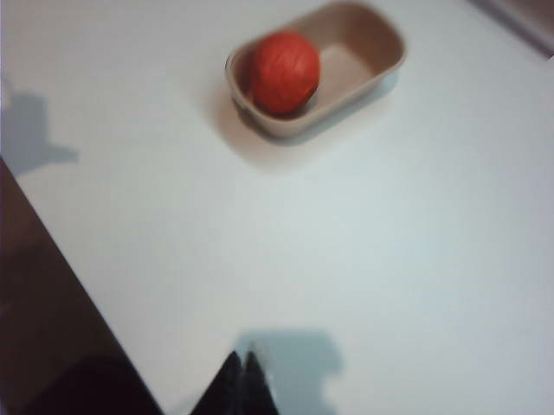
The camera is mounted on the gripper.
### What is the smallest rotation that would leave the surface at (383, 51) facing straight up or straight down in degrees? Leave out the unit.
69

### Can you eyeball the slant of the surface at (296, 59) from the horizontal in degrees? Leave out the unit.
22

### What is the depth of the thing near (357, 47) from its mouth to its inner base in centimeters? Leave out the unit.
4.9

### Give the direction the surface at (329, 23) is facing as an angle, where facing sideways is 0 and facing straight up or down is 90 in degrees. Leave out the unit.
14

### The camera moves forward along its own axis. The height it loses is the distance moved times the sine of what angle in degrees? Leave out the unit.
65

